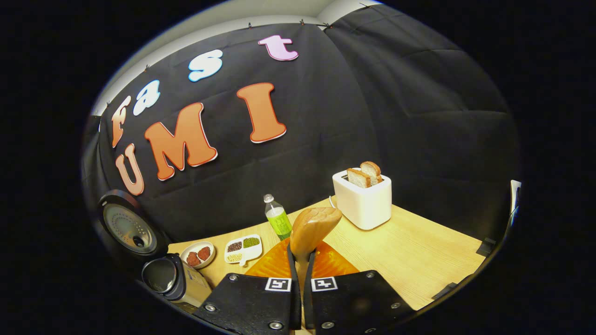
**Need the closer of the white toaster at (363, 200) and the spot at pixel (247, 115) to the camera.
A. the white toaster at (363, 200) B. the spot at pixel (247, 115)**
A

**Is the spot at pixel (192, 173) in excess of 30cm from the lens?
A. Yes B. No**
A

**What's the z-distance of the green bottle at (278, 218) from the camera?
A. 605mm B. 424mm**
B

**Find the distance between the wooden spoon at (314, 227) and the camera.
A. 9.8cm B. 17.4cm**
A

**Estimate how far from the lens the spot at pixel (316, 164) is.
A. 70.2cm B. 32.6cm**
A

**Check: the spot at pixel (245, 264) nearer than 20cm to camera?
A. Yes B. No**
B

